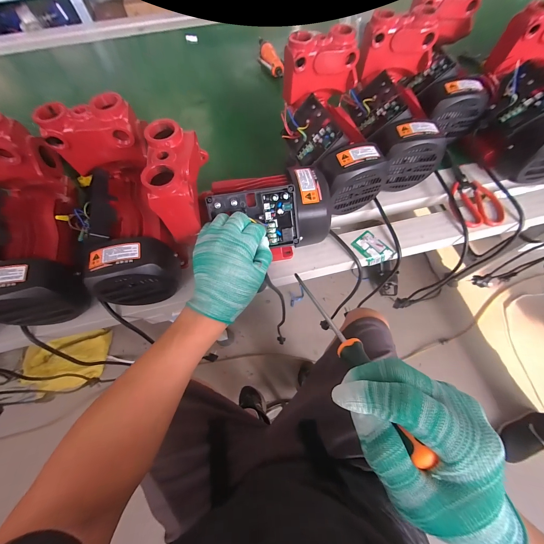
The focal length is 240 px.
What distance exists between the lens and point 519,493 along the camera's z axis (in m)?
0.83

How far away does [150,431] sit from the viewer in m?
0.26

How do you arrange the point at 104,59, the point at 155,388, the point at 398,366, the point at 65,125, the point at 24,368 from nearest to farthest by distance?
the point at 398,366
the point at 155,388
the point at 65,125
the point at 24,368
the point at 104,59

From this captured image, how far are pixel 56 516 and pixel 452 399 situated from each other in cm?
34.6

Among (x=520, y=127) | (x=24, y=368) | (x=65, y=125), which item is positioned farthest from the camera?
(x=24, y=368)

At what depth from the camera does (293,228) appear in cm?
35.2

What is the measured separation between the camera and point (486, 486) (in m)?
0.14

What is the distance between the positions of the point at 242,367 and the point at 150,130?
1.00 metres

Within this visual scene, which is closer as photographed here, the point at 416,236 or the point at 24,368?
the point at 416,236

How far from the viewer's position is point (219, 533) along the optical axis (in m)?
0.27

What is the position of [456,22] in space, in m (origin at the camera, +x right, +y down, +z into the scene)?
(0.372, -0.503, 0.477)

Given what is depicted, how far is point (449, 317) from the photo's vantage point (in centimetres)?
110.1

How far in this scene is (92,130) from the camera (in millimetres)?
323

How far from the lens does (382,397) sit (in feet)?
0.52

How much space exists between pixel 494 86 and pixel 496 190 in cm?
20.6

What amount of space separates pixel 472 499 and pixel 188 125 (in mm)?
793

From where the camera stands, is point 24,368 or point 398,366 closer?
point 398,366

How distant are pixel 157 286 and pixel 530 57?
0.80m

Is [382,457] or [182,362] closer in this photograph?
[382,457]

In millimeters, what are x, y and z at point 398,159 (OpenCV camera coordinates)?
(225, -200, 420)

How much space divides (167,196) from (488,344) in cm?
138.7

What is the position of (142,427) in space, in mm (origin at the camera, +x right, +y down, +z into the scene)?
(-138, 166, 252)

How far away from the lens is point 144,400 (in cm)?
25.3
